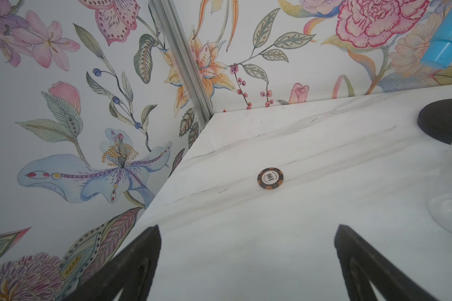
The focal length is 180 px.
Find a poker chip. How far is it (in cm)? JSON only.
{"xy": [271, 175], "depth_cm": 28.5}
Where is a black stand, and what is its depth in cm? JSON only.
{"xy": [440, 115], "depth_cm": 27.3}
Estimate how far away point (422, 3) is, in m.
0.337
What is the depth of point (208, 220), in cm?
25.2
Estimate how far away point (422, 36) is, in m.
0.361
